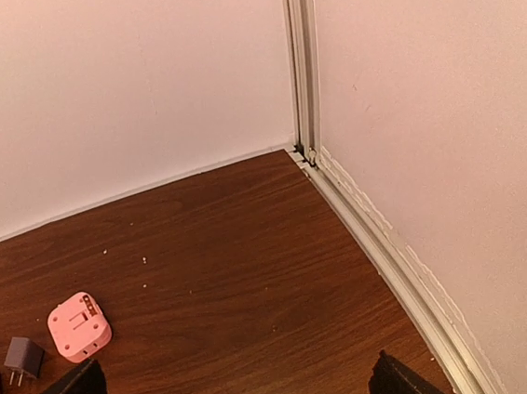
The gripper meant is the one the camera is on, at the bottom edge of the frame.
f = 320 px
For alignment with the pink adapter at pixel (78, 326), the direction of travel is left.
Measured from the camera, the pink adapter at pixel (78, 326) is 26.4 centimeters away.
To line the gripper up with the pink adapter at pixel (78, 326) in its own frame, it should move 15.0 centimeters left and 11.9 centimeters down.
